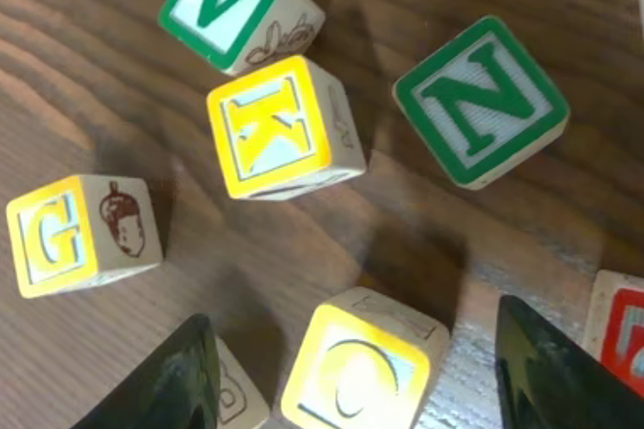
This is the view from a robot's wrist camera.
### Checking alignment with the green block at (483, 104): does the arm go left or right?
Right for the green block at (483, 104).

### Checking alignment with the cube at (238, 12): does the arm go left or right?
Left for the cube at (238, 12).

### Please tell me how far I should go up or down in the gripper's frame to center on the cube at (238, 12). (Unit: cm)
Go 4.4cm up.

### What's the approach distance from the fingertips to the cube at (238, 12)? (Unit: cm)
That'd be 7.7cm.

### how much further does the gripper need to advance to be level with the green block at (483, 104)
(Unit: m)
Around 0.045m to go.

